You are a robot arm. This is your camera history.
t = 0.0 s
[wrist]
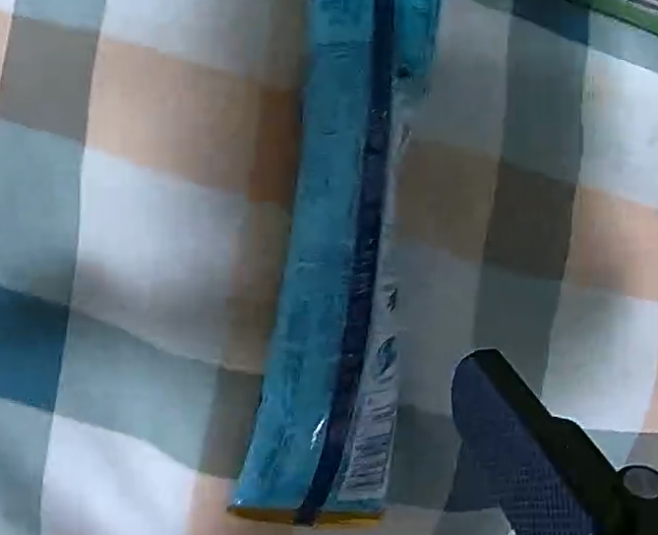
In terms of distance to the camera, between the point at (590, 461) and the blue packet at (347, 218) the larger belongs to the blue packet at (347, 218).
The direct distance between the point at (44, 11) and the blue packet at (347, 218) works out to 93 mm.
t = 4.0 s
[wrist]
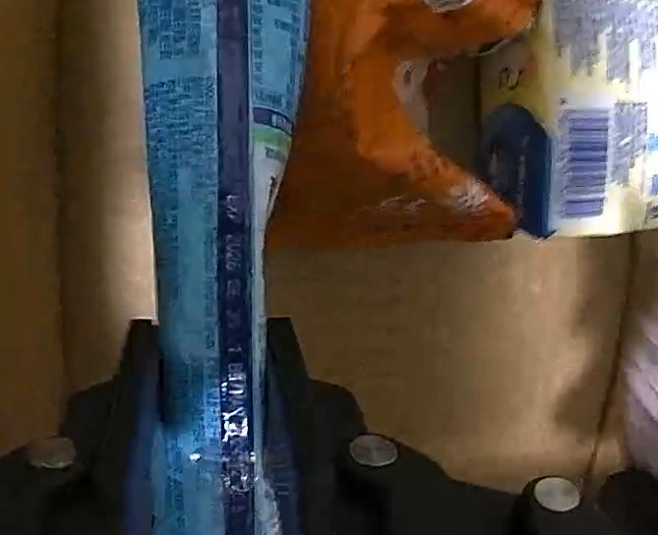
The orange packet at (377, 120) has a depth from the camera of 123 mm.
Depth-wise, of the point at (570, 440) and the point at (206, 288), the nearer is the point at (206, 288).
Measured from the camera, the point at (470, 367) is 197 mm away.
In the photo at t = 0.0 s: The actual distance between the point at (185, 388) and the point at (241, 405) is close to 15 mm.
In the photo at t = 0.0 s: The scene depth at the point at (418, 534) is 168 mm.
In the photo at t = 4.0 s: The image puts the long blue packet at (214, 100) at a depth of 95 mm.
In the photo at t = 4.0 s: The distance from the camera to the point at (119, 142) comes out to 155 mm.
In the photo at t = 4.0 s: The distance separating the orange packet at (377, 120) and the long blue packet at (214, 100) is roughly 40 mm.
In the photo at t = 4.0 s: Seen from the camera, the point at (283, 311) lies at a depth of 178 mm.
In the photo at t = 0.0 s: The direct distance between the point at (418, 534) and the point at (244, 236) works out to 103 mm.
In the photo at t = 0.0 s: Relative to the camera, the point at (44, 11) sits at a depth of 130 mm.
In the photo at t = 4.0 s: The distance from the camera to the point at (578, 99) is 138 mm.
